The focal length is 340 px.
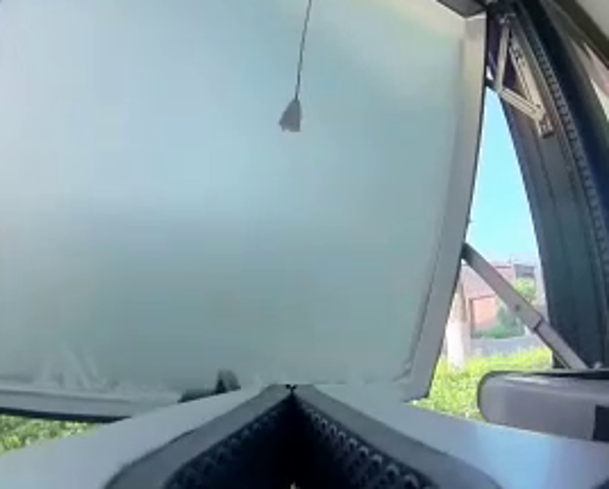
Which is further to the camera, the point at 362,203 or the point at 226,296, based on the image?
the point at 362,203

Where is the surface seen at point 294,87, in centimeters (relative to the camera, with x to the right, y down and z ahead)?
(-1.3, -22.8, 46.7)

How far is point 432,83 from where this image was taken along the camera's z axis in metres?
0.568

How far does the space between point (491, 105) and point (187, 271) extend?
602 millimetres

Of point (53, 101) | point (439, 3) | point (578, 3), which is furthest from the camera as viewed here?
point (578, 3)

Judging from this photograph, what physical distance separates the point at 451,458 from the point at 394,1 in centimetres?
66.3

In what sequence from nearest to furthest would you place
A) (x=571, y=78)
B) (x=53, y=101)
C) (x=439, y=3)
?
1. (x=53, y=101)
2. (x=571, y=78)
3. (x=439, y=3)

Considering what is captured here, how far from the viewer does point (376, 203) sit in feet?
1.813

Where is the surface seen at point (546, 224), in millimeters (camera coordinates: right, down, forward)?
(384, -27, 487)

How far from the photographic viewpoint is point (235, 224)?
461 mm

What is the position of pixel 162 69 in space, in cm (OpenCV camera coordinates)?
(-18.3, -22.5, 38.8)

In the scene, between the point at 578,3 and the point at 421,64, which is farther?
the point at 578,3

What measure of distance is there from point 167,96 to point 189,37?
89 mm

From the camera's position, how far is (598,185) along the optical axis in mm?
403

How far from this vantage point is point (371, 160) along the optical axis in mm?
538

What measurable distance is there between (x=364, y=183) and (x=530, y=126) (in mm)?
303

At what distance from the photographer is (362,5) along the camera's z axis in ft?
1.610

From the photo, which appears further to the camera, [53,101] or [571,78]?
[571,78]

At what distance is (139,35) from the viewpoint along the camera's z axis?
36.7 cm

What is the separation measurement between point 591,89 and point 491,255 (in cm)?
32.6

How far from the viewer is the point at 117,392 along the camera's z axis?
422mm

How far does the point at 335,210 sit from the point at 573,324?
0.390 meters

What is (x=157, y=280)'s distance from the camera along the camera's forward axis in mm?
428
